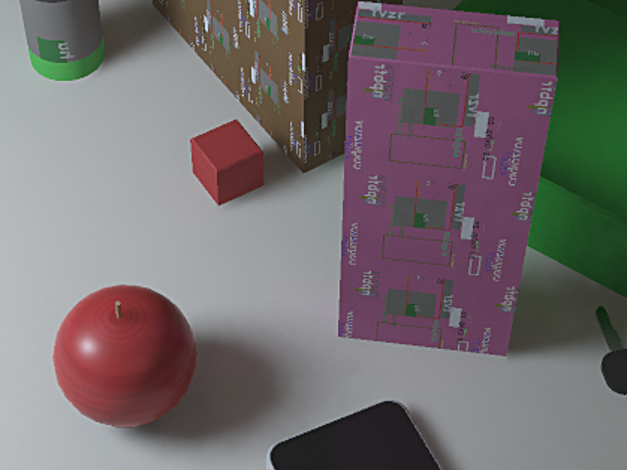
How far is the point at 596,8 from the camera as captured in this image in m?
0.94

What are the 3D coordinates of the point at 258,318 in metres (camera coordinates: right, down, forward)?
(-0.029, 0.043, 0.786)

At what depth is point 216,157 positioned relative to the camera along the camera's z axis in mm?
818

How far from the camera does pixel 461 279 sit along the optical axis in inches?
28.68

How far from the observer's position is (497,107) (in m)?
0.64

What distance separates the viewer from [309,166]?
33.38 inches

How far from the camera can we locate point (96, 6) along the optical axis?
2.865 ft

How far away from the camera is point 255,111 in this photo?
87.0 cm

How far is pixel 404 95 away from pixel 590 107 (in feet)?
0.89

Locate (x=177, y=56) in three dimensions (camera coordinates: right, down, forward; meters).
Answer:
(-0.082, -0.107, 0.909)

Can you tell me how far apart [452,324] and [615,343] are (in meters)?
0.09

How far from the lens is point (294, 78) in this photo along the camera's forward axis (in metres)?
0.80
